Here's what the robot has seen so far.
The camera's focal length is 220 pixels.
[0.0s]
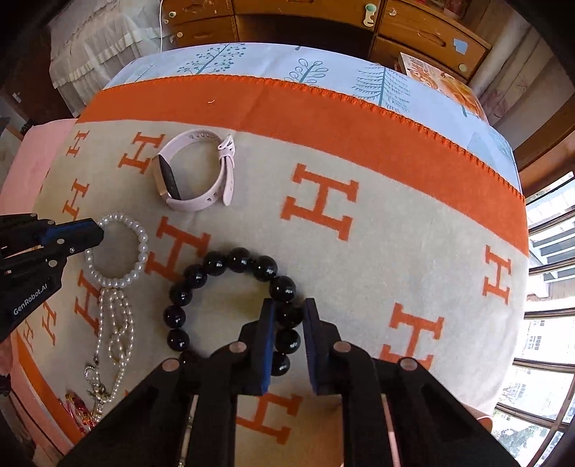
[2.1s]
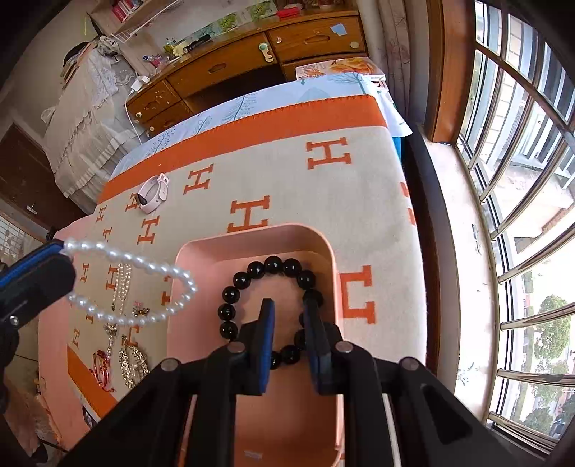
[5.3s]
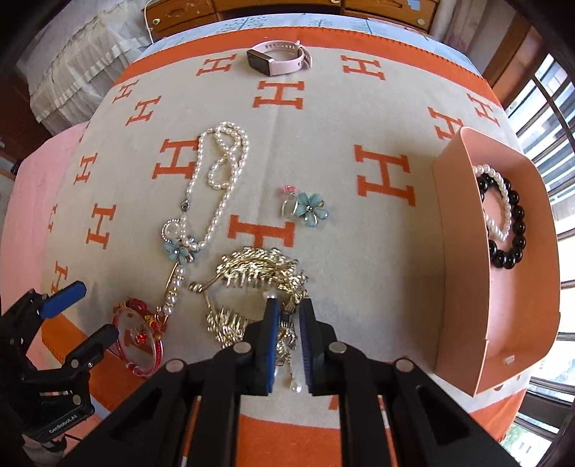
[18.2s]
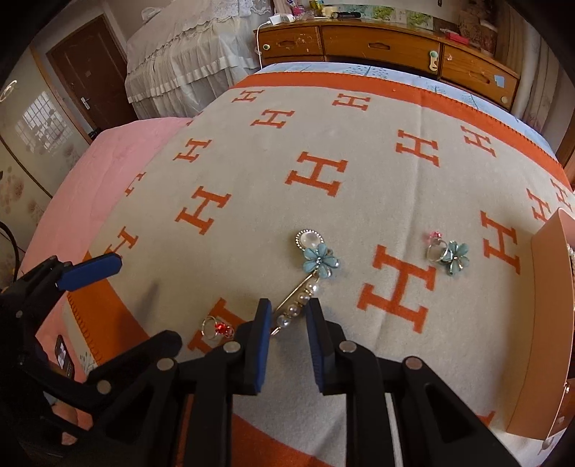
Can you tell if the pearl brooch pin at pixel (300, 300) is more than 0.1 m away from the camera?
yep
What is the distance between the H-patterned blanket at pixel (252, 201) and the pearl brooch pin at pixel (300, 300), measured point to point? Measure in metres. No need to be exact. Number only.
0.09
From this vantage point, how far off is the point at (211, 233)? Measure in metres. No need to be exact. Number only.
0.17
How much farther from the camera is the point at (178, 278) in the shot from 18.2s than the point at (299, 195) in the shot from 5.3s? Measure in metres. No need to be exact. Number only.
0.03
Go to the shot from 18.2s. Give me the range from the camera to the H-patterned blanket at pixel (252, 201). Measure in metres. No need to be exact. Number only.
0.18
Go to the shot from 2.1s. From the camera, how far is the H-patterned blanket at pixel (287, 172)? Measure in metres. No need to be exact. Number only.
0.22
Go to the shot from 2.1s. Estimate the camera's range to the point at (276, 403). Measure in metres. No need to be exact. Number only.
0.14
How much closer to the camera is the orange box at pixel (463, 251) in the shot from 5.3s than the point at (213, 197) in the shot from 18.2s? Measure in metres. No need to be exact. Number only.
0.08
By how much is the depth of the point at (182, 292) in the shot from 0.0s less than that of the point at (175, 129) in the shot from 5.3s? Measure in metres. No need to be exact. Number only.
0.05
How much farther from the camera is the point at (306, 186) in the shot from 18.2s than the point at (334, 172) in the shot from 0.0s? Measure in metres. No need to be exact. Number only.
0.03
